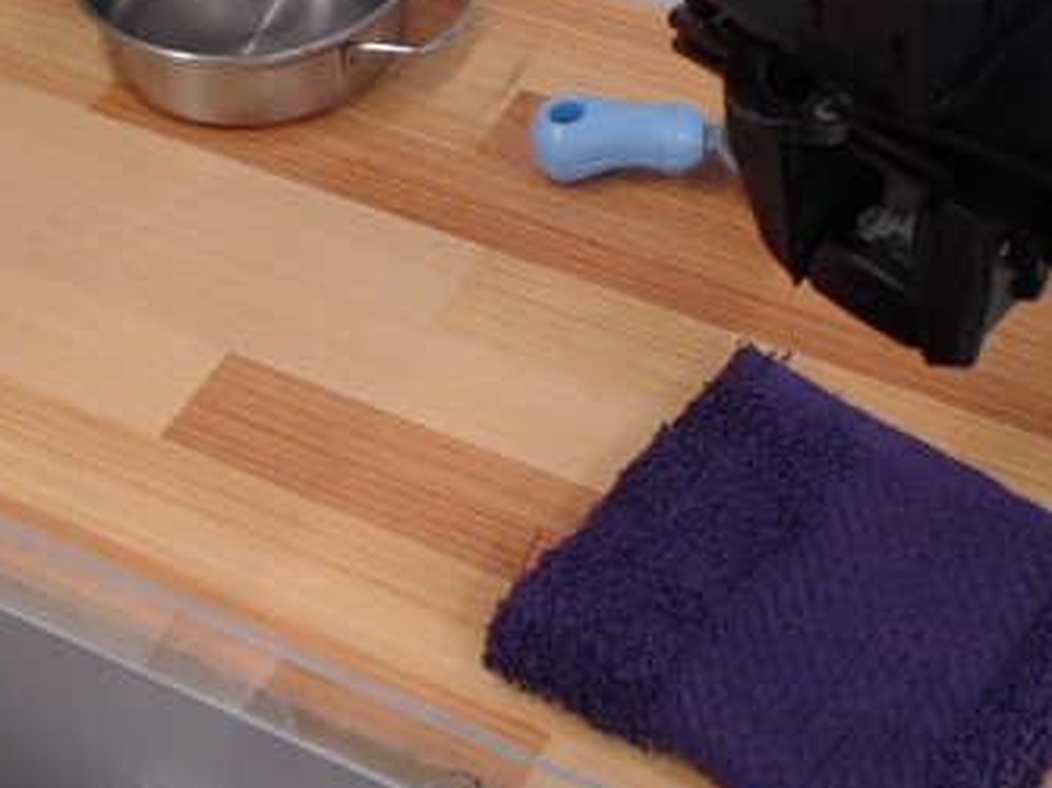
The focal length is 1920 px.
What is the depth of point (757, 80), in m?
0.339
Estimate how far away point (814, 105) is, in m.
0.342
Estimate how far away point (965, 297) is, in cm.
33.0
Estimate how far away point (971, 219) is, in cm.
31.4
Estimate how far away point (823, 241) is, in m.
0.374
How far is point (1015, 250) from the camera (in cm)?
31.7
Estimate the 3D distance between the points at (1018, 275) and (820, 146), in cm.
4.7
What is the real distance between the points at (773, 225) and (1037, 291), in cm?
5.0
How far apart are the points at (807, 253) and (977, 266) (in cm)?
5.6
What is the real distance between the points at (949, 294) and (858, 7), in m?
0.061
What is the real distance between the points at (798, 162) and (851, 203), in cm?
3.0
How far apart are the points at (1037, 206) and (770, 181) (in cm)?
5.5
